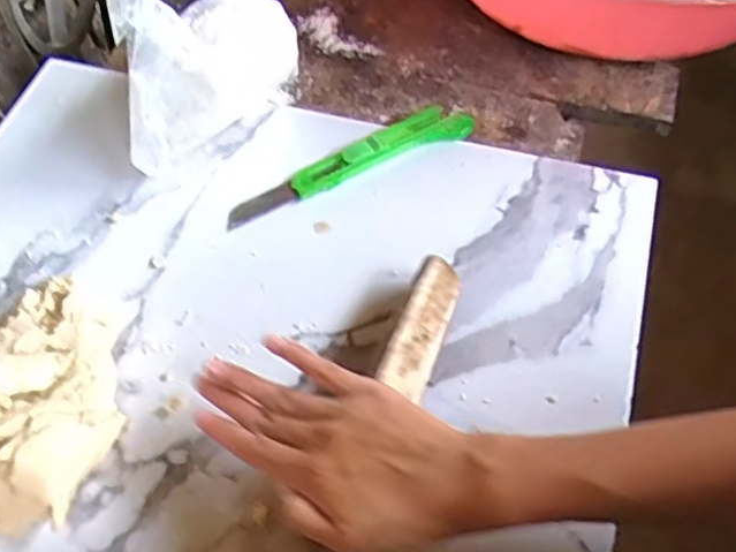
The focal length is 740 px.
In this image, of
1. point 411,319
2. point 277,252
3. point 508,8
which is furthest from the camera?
point 508,8

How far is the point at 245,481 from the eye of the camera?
16.62 inches

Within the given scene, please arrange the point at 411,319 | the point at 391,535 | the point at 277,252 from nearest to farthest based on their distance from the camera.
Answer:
the point at 391,535, the point at 411,319, the point at 277,252

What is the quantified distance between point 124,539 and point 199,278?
0.559 ft

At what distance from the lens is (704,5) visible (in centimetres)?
48.4

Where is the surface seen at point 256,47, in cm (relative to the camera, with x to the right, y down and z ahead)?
(-8.6, -17.5, 56.1)

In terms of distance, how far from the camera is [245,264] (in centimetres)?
49.7

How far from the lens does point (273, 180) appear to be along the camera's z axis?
0.539 m

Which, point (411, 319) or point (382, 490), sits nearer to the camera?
point (382, 490)

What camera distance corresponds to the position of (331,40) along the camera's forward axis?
63.4 cm

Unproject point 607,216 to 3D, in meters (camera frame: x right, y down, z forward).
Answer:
(0.166, -0.042, 0.513)

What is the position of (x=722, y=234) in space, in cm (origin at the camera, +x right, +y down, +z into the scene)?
(76.0, -8.9, 159.2)

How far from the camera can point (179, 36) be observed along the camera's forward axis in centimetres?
47.7

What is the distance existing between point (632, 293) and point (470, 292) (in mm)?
105

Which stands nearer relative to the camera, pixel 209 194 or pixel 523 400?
pixel 523 400

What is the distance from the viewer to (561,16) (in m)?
0.529

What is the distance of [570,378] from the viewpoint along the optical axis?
0.449 m

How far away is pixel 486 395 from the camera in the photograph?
0.445 meters

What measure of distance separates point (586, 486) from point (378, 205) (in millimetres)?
250

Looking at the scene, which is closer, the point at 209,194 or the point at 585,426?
the point at 585,426

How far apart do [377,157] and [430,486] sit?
0.262m

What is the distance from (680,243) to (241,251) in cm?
135.0

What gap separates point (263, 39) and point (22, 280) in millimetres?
250
